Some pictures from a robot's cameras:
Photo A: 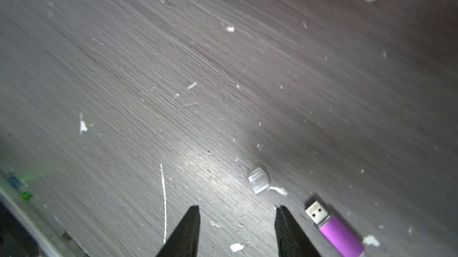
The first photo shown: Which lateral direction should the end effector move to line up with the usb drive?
right

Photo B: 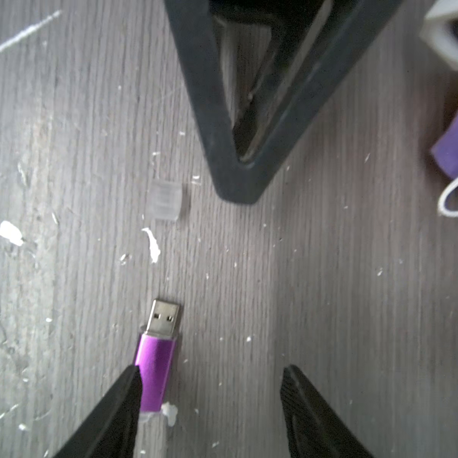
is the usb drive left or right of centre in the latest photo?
left

